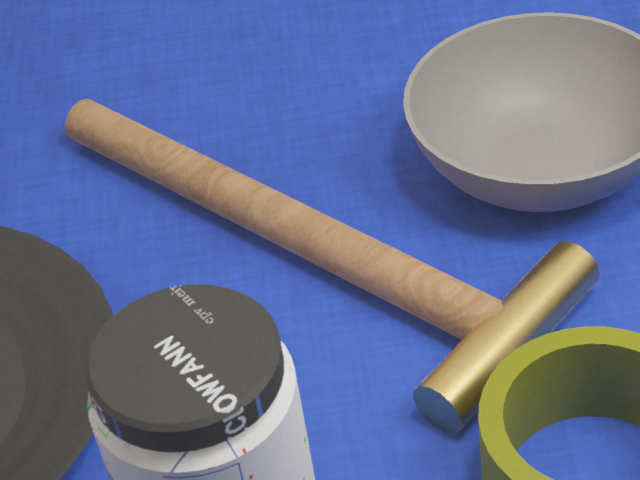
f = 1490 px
3D dist the jar near column 196, row 390 to the hammer near column 362, row 260: 22 cm
the bowl near column 531, row 110 camera depth: 81 cm
depth of the hammer near column 362, row 260: 72 cm
the jar near column 196, row 390 distance to camera: 51 cm
depth to point column 57, row 362: 71 cm
estimated depth of point column 362, row 245: 72 cm
farther of point column 177, row 349 and point column 317, row 440: point column 317, row 440
d(point column 571, row 197, the bowl near column 531, row 110): 11 cm
